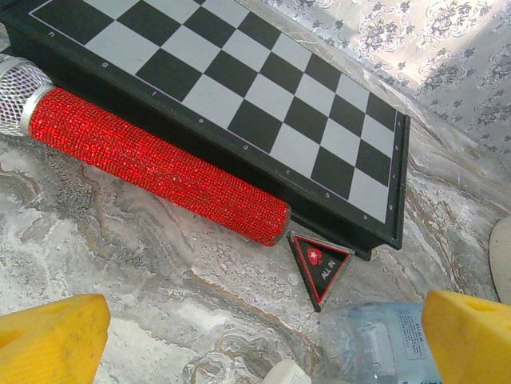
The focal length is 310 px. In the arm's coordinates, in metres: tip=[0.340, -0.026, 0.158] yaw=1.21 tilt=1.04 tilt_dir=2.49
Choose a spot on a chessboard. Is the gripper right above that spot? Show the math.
Chessboard: at (208, 66)
Spot straight below the gripper: (171, 343)
Gap right in the image ≈ -0.008 m, after correcting for the viewing angle (in raw pixels, the point is right of the landing spot)
Gap up in the image ≈ 0.212 m
Image right, in the arm's axes = (cos(yaw), sin(yaw)) = (cos(1.21), sin(1.21)) = (0.353, 0.936)
Image up, in the arm's axes = (-sin(yaw), cos(yaw)) = (-0.936, 0.353)
Move = gap right × image right + gap up × image up = -0.008 × (0.353, 0.936) + 0.212 × (-0.936, 0.353) = (-0.201, 0.067) m
Goal = tip + move = (0.340, -0.026) + (-0.201, 0.067) = (0.139, 0.041) m
Length of the move = √((-0.201)² + 0.067²) = 0.212 m
Lined up (within 0.02 m)? 0.212 ≥ 0.02, so no
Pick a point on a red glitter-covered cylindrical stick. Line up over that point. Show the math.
Red glitter-covered cylindrical stick: at (41, 111)
Spot straight below the gripper: (171, 343)
Gap right in the image ≈ -0.106 m
Gap up in the image ≈ 0.123 m
Image right, in the arm's axes = (cos(yaw), sin(yaw)) = (cos(1.21), sin(1.21)) = (0.353, 0.936)
Image up, in the arm's axes = (-sin(yaw), cos(yaw)) = (-0.936, 0.353)
Move = gap right × image right + gap up × image up = -0.106 × (0.353, 0.936) + 0.123 × (-0.936, 0.353) = (-0.153, -0.056) m
Goal = tip + move = (0.340, -0.026) + (-0.153, -0.056) = (0.187, -0.082) m
Length of the move = √((-0.153)² + (-0.056)²) = 0.163 m
Lined up before the move (within 0.02 m)? 0.163 ≥ 0.02, so no
